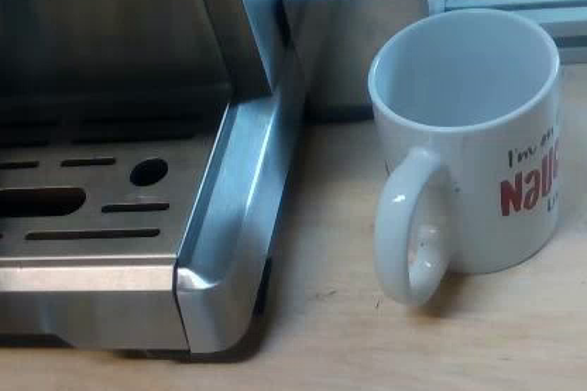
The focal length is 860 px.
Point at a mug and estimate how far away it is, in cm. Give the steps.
Position in the image: (464, 83)
Endpoints: (461, 12), (471, 273)
Size in pixels = √((471 - 461)² + (273 - 12)²) = 261 px
Actual size ≈ 12.0 cm
Depth = focal length · actual size / size in pixels = 860 · 12.0 / 261 = 39.5 cm
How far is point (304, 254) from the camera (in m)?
0.442
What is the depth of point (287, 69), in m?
0.460
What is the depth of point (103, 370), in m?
0.416
